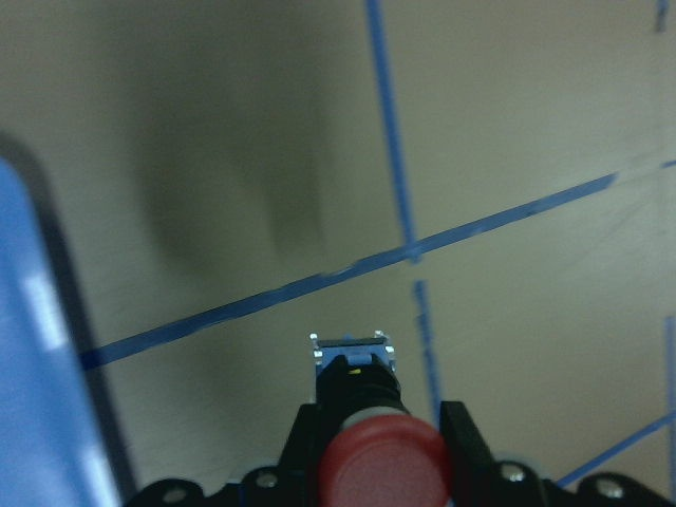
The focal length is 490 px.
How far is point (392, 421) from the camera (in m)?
0.127
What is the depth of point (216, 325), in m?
0.293
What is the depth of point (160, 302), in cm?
27.9
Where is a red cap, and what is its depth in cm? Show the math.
Pixel: (388, 462)
Edge pixels: (321, 460), (448, 460)
Size in the image = 448 − 321 = 127 px
Actual size ≈ 3.3 cm
Distance = focal length × actual size ÷ size in the image = 490 × 3.3 ÷ 127 = 12.7 cm
